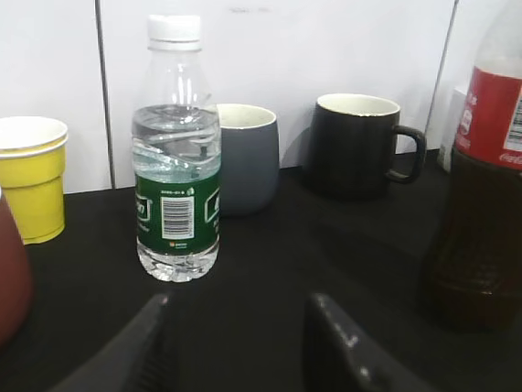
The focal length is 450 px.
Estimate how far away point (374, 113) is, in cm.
45.4
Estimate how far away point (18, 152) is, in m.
0.306
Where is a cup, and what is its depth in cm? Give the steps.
Pixel: (356, 128)
Opposite edges: (310, 138), (423, 160)
Size in pixels = √((423 − 310)² + (160 − 138)²) = 115 px
True size ≈ 10.4 cm
Depth = focal length × true size / size in pixels = 450 × 10.4 / 115 = 40.7 cm
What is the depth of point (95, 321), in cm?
26.9
